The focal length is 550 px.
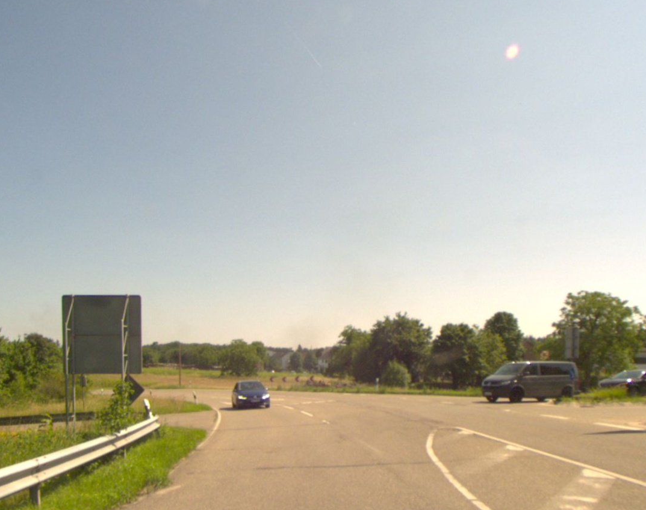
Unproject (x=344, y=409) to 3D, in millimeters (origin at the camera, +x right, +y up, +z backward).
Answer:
(964, -6830, -23734)

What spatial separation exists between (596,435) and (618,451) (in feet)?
8.86

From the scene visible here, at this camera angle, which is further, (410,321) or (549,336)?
(410,321)

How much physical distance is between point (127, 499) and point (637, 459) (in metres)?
8.34

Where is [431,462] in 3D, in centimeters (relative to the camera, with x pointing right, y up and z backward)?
(195, -367, -932)

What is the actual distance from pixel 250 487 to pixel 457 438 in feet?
20.6

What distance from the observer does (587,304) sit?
57.8 metres

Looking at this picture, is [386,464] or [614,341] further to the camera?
[614,341]

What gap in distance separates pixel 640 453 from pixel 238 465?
7512 mm

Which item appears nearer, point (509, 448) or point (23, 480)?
point (23, 480)

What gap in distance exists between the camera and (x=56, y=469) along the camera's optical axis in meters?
6.24

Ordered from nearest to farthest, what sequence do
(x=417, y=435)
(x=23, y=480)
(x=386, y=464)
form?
(x=23, y=480) → (x=386, y=464) → (x=417, y=435)

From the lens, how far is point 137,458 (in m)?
9.97

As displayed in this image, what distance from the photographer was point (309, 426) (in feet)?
59.3

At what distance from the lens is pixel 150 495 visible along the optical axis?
7380 mm

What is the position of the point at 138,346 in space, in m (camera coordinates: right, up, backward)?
(-4.75, -2.30, -13.67)

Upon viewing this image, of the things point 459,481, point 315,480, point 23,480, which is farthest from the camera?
point 315,480

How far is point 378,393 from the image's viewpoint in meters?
35.1

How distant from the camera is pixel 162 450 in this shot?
1129 centimetres

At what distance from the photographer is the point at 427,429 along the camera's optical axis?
14674 millimetres

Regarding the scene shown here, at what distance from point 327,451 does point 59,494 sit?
5.77 m

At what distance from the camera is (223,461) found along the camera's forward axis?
10.7 m

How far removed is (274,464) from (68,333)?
6.87 m
